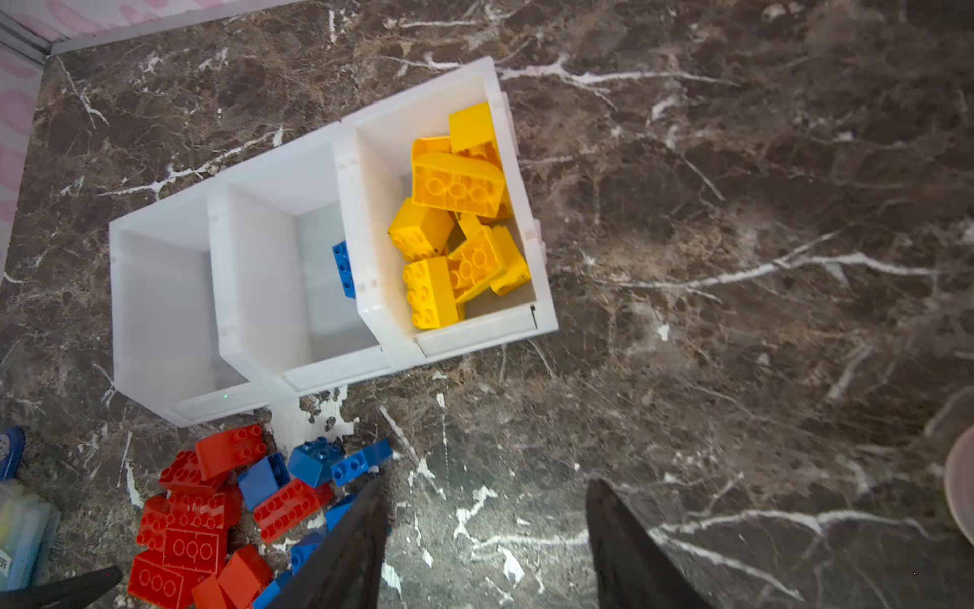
**Question:** Moving sideways, through which edge could the blue brick at (316, 455) leave the frame only after the longer trip: left or right?
**Answer:** Right

**Question:** With the camera turning rightward, would whatever is at the centre of the current view leave the shot earlier or later than the blue brick at (316, 455)?
**Answer:** Later

